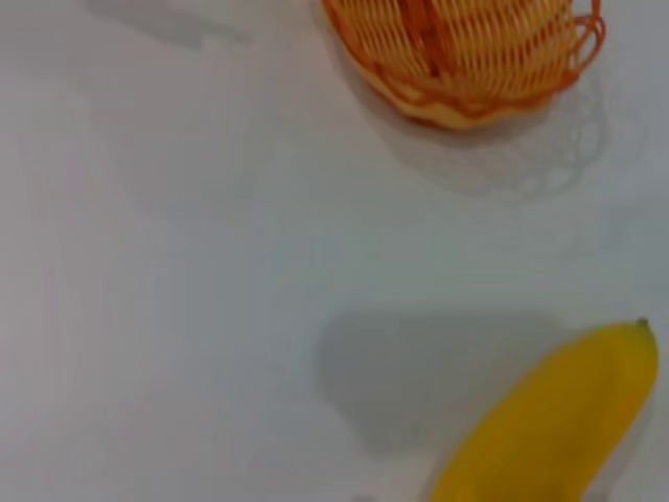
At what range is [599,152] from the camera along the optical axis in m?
0.30

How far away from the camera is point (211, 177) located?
26.4cm

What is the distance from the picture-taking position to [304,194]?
26.6 cm

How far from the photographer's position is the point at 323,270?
0.25 m

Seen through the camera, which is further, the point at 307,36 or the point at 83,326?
the point at 307,36

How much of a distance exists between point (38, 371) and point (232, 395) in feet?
0.22

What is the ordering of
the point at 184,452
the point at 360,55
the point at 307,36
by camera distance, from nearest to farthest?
the point at 184,452 < the point at 360,55 < the point at 307,36

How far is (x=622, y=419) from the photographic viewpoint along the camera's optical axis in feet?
0.75

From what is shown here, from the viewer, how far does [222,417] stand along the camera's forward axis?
0.22 m

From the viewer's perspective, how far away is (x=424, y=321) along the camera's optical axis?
249 mm

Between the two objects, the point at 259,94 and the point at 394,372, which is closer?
the point at 394,372

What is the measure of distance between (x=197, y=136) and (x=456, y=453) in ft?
0.54

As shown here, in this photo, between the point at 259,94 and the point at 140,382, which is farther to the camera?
the point at 259,94

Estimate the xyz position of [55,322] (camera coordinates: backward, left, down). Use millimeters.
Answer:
(-230, 103, 25)

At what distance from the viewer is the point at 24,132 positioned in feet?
0.86

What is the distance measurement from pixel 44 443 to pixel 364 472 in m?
0.11

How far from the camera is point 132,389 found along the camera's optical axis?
0.22 m

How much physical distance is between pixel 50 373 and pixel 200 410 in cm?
5.3

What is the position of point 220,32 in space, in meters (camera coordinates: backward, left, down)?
(-0.299, 0.057, -0.103)

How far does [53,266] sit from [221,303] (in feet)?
0.21

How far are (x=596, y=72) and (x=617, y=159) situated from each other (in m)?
0.05

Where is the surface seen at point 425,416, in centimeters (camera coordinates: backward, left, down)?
(-23.3, -3.1, 6.0)

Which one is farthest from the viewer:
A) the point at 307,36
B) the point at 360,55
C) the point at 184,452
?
the point at 307,36
